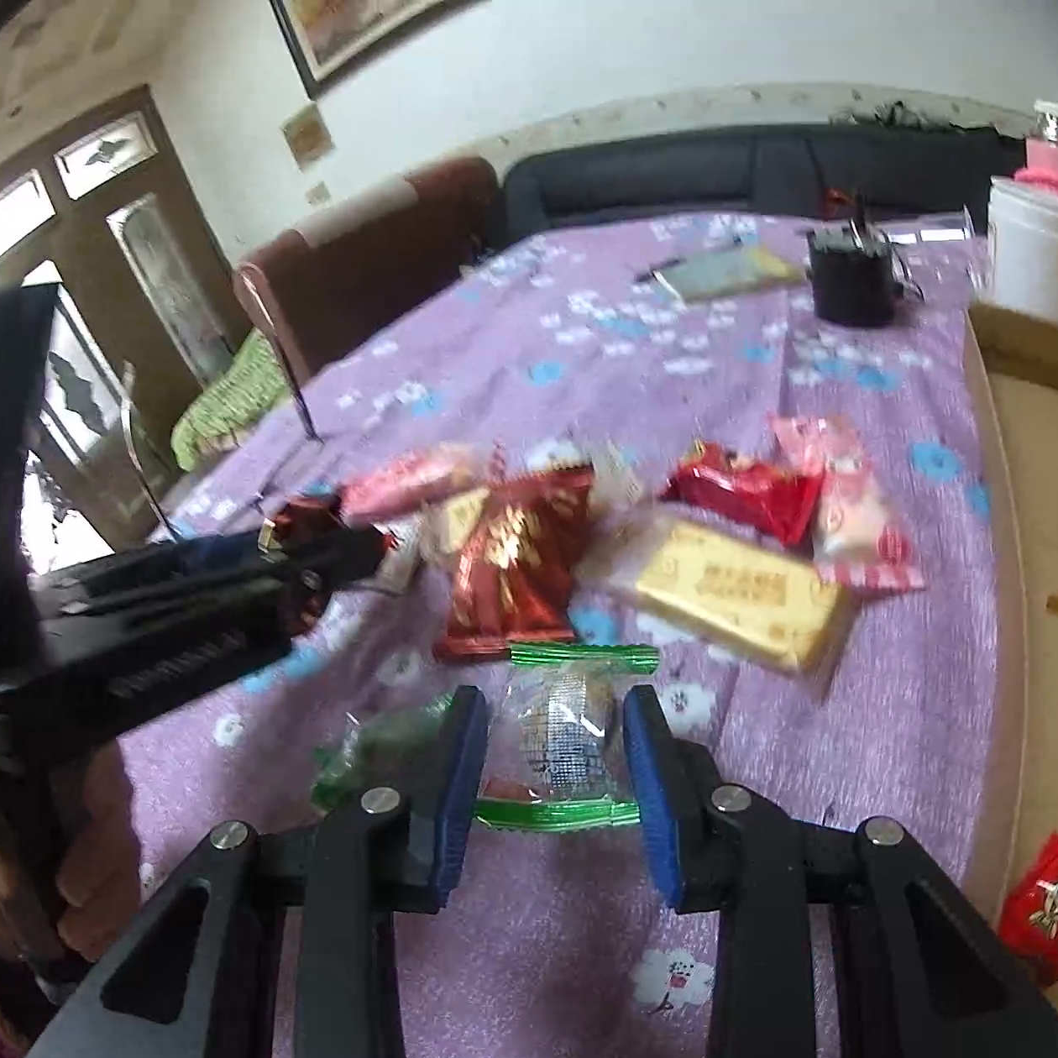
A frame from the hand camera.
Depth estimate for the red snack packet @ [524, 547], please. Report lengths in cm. 17.8 cm
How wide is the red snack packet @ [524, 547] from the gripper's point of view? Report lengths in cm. 4.2 cm
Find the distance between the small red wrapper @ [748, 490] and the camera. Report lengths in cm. 17.4 cm
